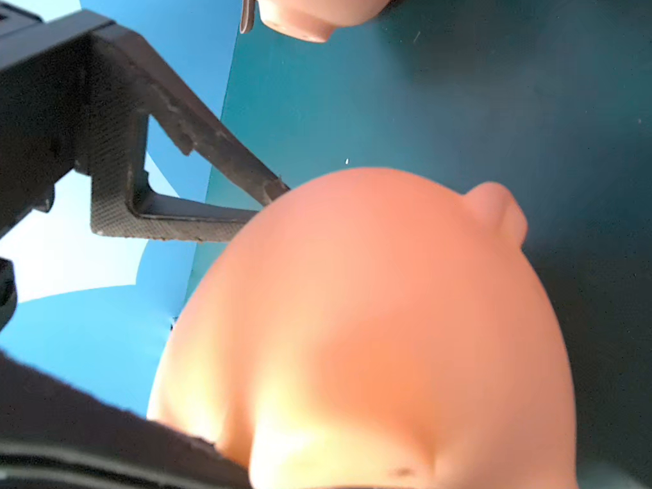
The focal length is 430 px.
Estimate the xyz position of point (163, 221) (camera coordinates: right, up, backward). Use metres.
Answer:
(-0.062, 0.008, -0.171)

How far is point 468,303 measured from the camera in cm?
8.1

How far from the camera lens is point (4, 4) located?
141 mm

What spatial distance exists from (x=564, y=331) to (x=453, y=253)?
6.3 cm

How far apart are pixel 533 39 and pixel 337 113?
139 mm

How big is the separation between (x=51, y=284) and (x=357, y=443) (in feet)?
2.051

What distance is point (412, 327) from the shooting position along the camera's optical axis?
78mm

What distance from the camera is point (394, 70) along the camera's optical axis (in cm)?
22.8

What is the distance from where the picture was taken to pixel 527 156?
14.6 centimetres

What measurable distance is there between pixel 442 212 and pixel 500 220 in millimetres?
18

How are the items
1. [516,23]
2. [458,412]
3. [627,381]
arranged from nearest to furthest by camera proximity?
1. [458,412]
2. [627,381]
3. [516,23]

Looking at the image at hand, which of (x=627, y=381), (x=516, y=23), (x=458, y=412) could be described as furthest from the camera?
(x=516, y=23)

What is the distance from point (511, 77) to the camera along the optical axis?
15.8 centimetres

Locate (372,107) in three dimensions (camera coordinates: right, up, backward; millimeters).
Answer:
(26, 69, -240)

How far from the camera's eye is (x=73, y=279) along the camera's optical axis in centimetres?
58.6

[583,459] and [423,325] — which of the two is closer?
[423,325]

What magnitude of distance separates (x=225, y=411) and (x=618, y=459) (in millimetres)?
100

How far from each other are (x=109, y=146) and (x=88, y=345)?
560mm

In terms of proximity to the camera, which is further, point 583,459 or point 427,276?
point 583,459

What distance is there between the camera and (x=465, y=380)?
0.247ft

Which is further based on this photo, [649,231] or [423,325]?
[649,231]

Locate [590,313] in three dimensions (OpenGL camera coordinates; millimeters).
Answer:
(75, -18, -118)

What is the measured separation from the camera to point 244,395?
0.081 m
